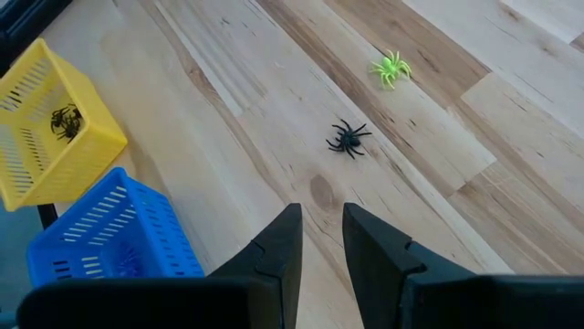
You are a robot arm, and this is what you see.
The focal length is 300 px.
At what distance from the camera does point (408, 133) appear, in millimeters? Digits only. 224
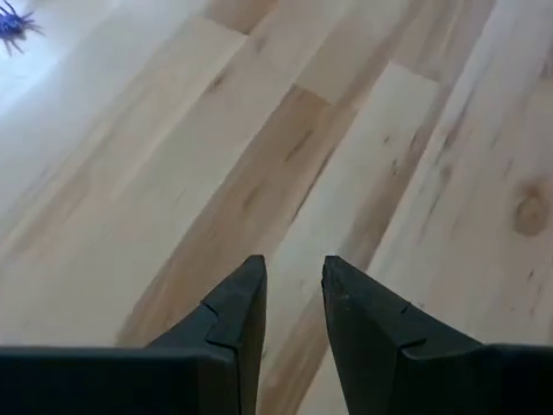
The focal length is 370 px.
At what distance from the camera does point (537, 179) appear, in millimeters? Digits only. 215
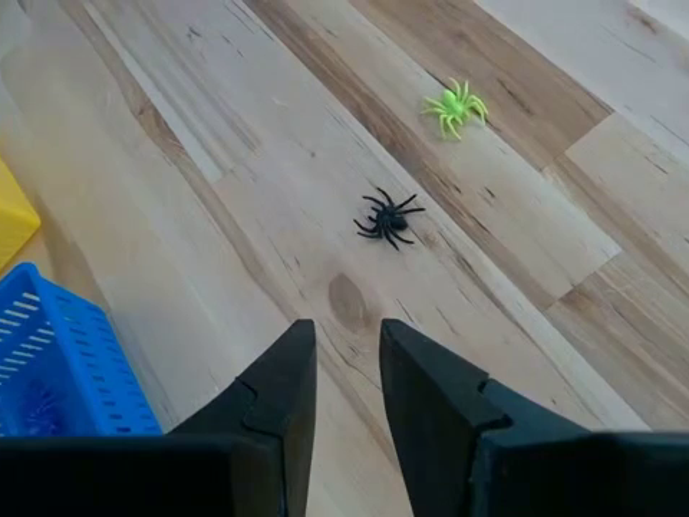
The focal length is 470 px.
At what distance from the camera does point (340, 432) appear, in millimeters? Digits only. 222
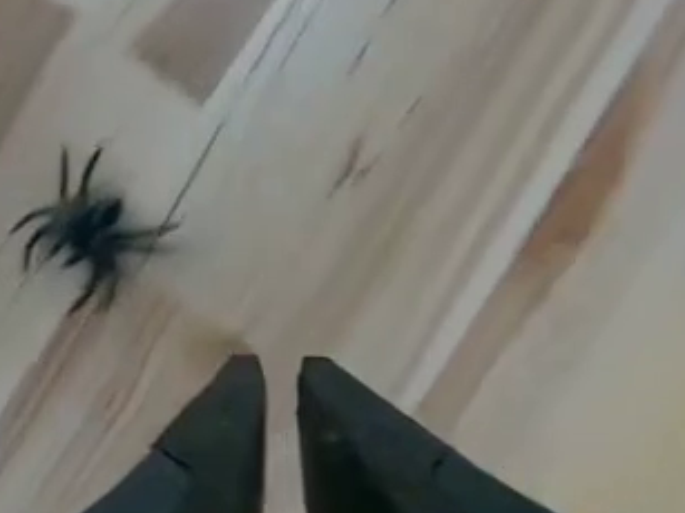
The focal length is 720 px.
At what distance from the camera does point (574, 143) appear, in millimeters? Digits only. 202
